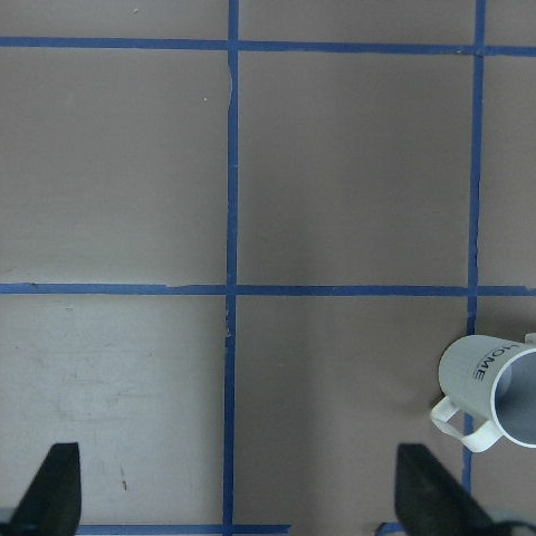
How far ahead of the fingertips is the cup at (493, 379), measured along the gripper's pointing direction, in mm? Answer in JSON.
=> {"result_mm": 261}
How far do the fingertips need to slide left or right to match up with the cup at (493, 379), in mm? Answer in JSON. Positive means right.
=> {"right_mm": 231}
